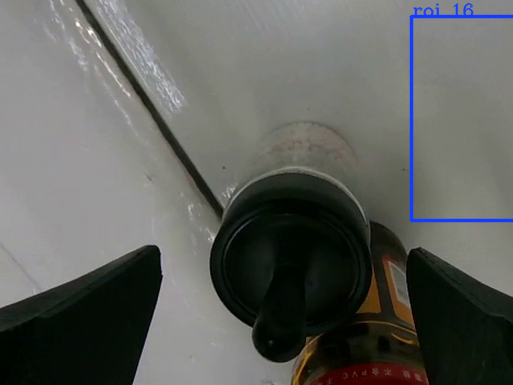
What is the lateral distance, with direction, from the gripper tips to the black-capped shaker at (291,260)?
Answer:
right by 0.3 centimeters
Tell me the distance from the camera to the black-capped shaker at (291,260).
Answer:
around 15.4 centimeters
